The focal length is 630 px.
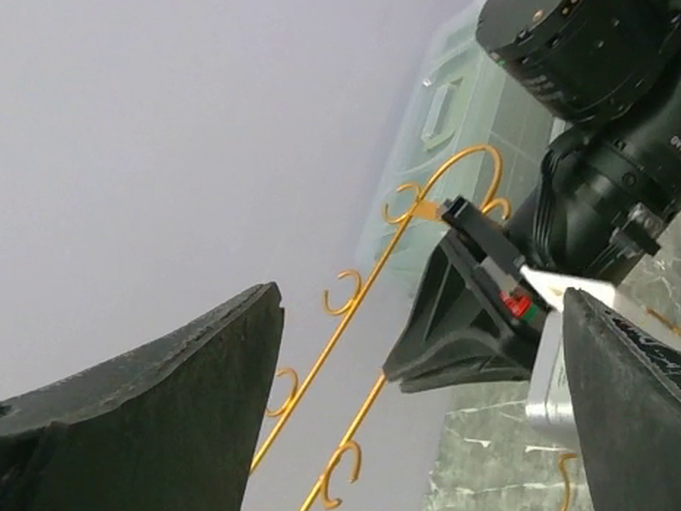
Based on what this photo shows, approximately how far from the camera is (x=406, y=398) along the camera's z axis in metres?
0.827

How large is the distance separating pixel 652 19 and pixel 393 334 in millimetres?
650

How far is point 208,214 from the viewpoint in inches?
29.51

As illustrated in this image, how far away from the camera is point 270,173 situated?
79.0 cm

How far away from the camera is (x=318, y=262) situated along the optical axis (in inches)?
31.53

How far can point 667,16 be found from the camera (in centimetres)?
21.9

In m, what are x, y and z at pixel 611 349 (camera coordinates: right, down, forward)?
(0.045, 0.016, 0.100)

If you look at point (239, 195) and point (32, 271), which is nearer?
point (32, 271)

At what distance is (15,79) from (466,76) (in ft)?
1.590

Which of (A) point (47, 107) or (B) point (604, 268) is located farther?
(A) point (47, 107)

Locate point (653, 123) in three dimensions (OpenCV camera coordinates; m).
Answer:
(0.124, -0.052, 0.233)

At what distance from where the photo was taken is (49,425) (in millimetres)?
74

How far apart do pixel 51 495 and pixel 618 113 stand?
0.222m

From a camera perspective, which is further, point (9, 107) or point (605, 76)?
point (9, 107)

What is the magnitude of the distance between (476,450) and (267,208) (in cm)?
38.7

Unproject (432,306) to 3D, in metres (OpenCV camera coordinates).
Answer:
(0.048, 0.026, 0.322)

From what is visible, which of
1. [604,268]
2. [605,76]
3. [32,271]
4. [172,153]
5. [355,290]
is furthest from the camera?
[355,290]

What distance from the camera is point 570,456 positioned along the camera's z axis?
634mm

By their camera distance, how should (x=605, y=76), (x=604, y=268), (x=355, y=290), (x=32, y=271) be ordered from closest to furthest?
(x=605, y=76) → (x=604, y=268) → (x=32, y=271) → (x=355, y=290)

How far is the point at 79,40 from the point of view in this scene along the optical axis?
71.5 cm

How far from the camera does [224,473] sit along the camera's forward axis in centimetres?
11.8

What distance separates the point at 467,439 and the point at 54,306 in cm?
48.5

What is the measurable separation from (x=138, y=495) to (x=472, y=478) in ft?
2.388
